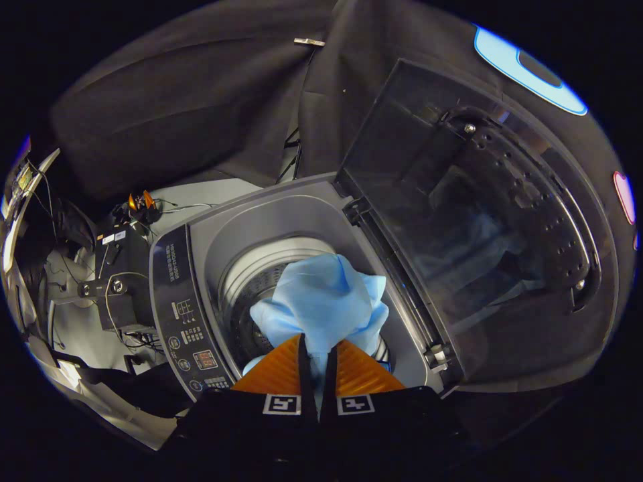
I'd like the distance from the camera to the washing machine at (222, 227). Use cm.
About 25.6 cm

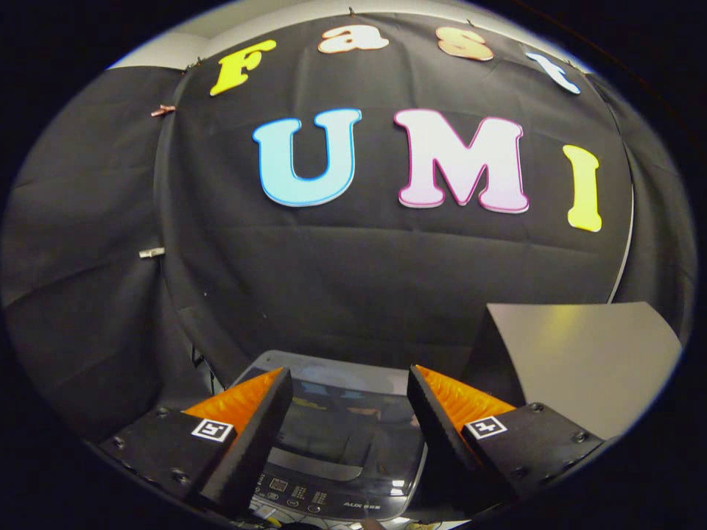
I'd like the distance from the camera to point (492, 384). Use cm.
About 19.9 cm

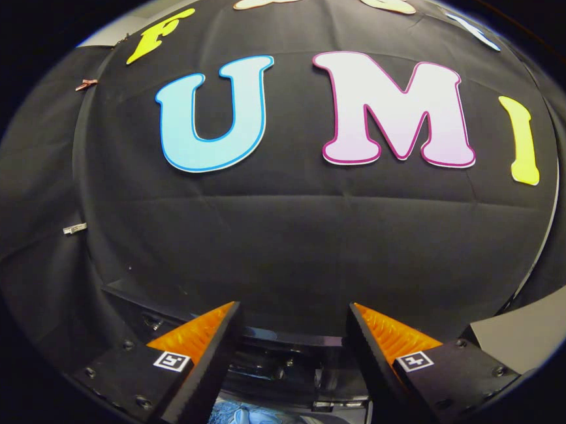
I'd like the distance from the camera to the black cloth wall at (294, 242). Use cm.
About 47.1 cm

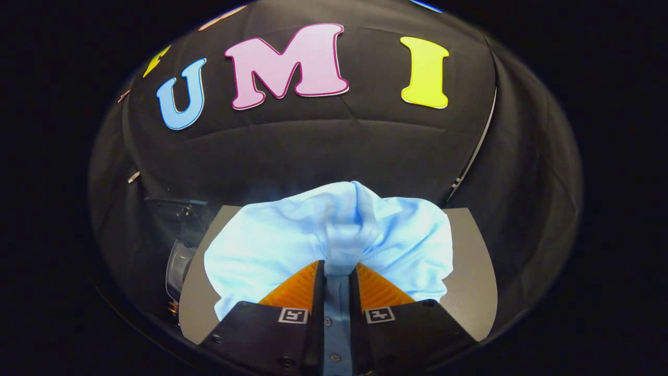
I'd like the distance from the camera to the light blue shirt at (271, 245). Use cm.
About 14.5 cm

